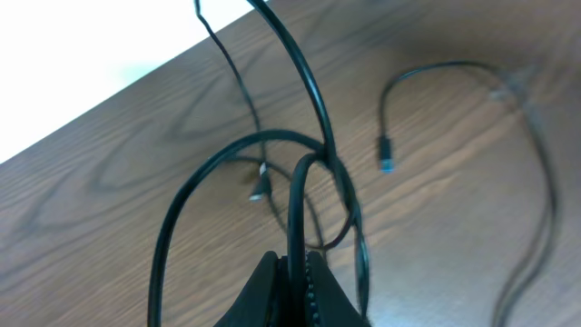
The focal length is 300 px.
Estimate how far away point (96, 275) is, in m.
0.321
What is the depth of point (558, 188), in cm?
32.9
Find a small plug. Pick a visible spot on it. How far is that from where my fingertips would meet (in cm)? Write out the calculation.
Where the fingertips would meet: pixel (289, 268), depth ≈ 9.5 cm
Small plug: pixel (386, 159), depth ≈ 34.3 cm
Ahead = object depth − fingertip depth = 34.3 − 9.5 = 24.8 cm
Right of the fingertips ≈ 11.0 cm
Down from the fingertips ≈ -3.9 cm
Distance = √(ahead² + right² + down²) = √(24.8² + 11.0² + (-3.9)²) = 27.4 cm
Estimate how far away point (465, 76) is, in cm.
37.8
